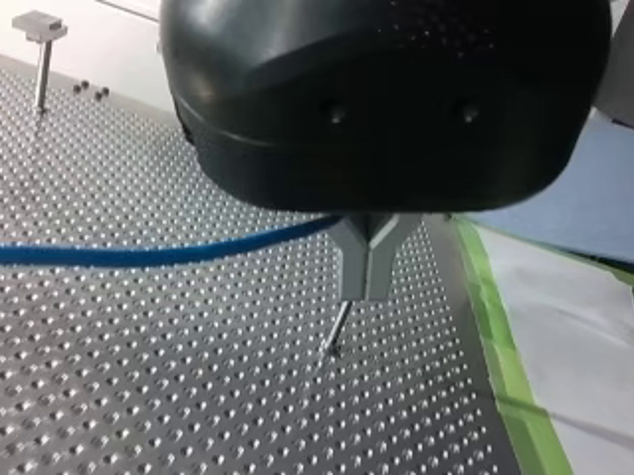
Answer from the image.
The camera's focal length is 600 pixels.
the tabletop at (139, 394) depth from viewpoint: 39.1 cm
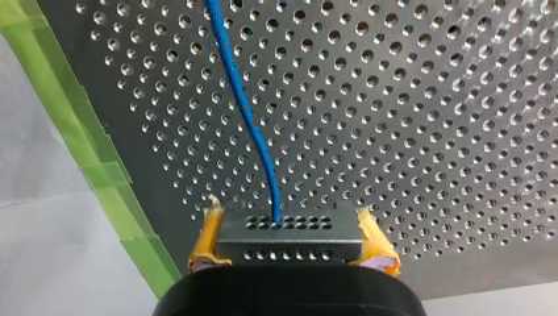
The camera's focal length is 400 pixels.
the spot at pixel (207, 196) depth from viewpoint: 37.5 cm
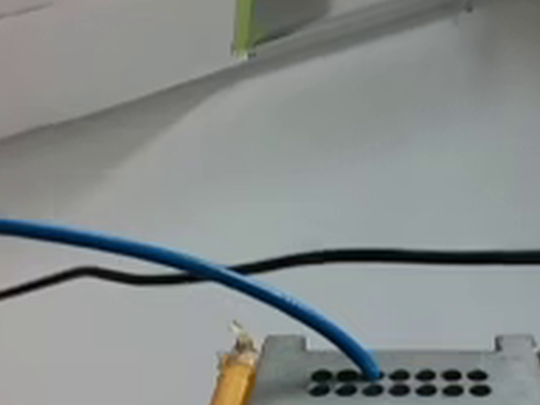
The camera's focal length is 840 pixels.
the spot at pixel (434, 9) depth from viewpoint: 143.3 cm
